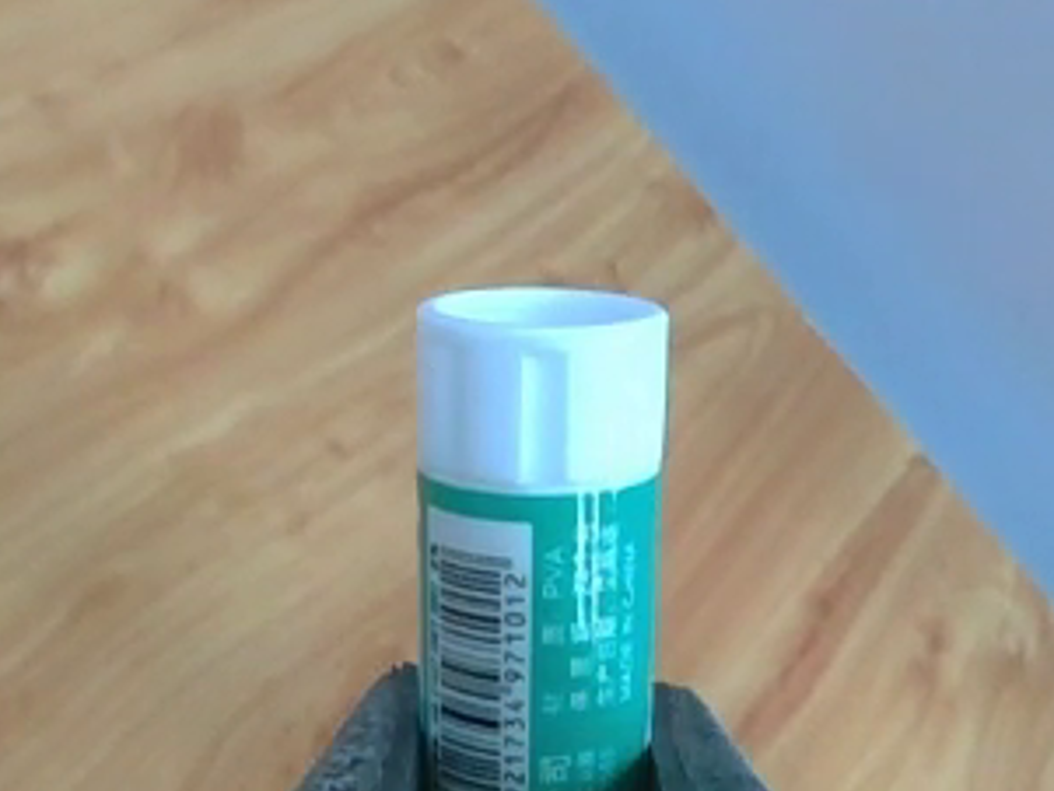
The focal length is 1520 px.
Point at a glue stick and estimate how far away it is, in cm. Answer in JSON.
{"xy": [544, 362], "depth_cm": 10.8}
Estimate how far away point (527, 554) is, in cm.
11.3
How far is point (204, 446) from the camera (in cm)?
50.2
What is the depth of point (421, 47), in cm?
67.6
